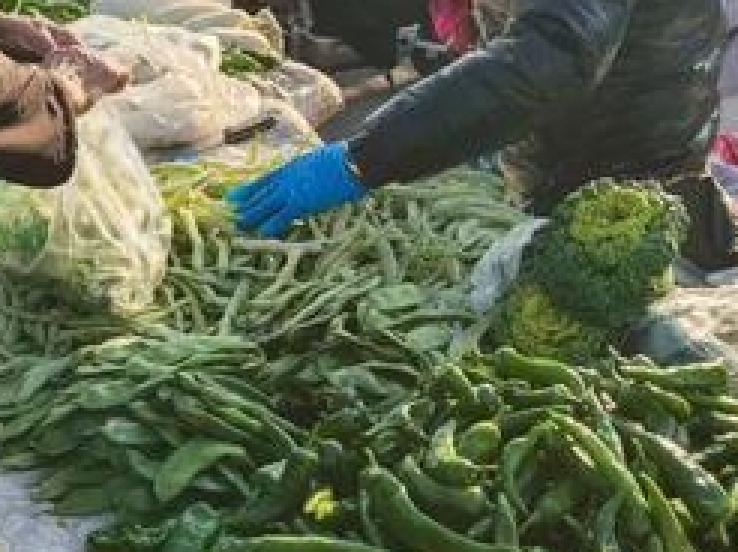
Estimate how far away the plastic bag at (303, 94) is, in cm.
484.0
